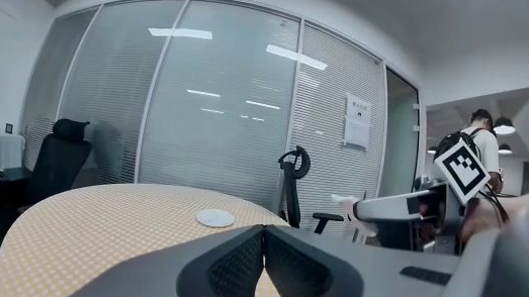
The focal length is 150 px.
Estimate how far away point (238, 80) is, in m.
1.086
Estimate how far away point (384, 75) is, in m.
1.359
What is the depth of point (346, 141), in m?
1.264
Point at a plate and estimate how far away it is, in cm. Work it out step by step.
Position in the image: (215, 219)
Endpoints: (195, 218), (234, 218)
Size in pixels = 234 - 195 = 39 px
Actual size ~ 15.1 cm
Distance = focal length * actual size / size in pixels = 150 * 15.1 / 39 = 58.1 cm
